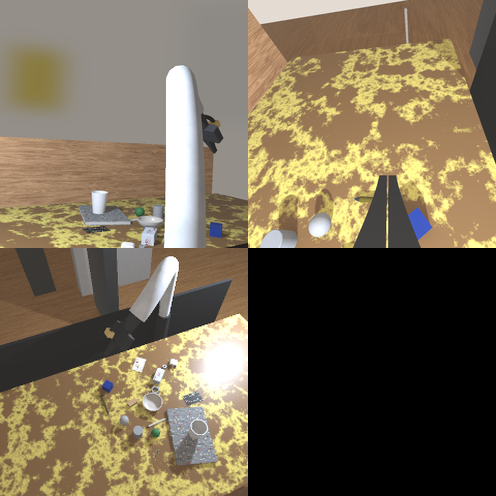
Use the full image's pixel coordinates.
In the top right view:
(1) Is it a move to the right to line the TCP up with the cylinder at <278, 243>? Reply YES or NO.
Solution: NO
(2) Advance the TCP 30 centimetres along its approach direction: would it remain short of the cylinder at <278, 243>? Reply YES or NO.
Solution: NO
